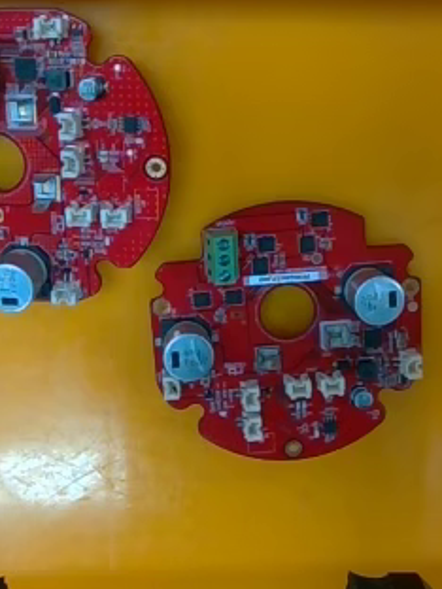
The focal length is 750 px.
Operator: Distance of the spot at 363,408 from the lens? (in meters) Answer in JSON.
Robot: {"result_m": 0.259}
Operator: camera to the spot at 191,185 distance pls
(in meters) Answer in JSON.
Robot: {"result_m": 0.239}
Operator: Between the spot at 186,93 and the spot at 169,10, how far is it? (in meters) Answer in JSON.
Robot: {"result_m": 0.025}
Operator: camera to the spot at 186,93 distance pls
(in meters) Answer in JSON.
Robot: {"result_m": 0.226}
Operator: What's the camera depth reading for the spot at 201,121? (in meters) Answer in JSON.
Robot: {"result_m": 0.231}
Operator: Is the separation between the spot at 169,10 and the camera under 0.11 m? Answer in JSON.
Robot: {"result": false}
